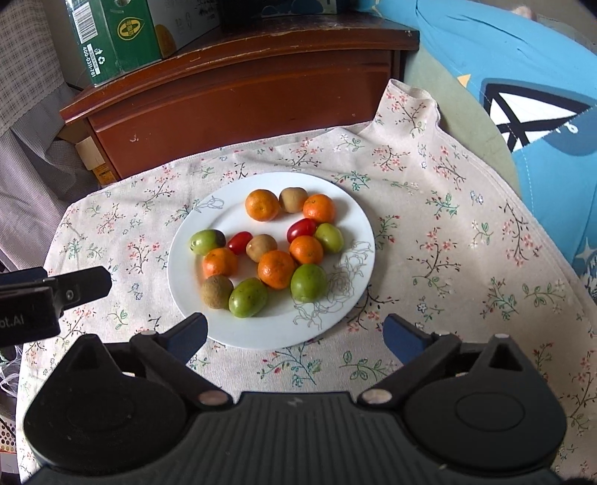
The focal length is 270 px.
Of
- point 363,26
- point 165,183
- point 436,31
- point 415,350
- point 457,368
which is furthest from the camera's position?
point 165,183

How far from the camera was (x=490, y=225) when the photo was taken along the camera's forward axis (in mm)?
216

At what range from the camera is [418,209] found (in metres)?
0.286

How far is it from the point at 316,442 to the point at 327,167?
33.5 cm

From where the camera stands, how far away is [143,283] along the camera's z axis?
27.1cm

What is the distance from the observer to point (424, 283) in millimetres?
233

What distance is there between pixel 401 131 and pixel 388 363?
28.9 centimetres

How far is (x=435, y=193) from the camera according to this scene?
29.4 cm

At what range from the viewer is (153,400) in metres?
0.051

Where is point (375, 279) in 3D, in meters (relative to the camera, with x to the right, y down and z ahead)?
(0.073, 0.026, 0.244)

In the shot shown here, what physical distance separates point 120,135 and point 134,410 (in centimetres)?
40.2

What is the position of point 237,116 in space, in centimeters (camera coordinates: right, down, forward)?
(-7.7, -18.1, 33.9)

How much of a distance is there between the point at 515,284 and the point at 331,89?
0.313m

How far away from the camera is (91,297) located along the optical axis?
127 mm

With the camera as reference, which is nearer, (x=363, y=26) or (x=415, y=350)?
(x=415, y=350)

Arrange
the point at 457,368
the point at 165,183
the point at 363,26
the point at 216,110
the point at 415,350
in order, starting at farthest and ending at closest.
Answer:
the point at 165,183, the point at 216,110, the point at 363,26, the point at 415,350, the point at 457,368

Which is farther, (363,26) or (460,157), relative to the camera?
(363,26)

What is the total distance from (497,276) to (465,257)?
0.042 m

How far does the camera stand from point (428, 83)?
0.866 ft

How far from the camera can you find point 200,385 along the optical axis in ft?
0.201

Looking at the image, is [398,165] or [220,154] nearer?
[398,165]

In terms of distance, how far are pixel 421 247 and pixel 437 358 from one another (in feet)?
0.691

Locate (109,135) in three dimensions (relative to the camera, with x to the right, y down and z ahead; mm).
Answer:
(-270, -168, 314)
